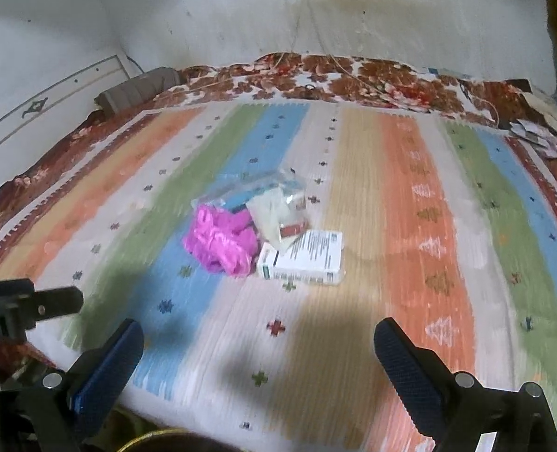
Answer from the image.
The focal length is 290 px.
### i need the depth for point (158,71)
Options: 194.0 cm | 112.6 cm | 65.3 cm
112.6 cm

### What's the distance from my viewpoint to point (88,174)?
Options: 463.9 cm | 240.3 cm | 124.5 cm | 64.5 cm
64.5 cm

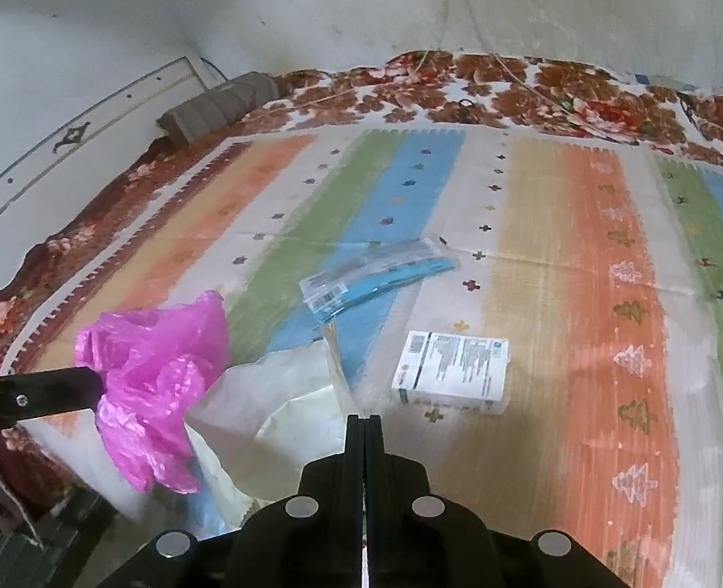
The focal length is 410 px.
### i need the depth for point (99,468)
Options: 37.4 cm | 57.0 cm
37.4 cm

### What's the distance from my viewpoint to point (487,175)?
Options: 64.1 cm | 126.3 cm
64.1 cm

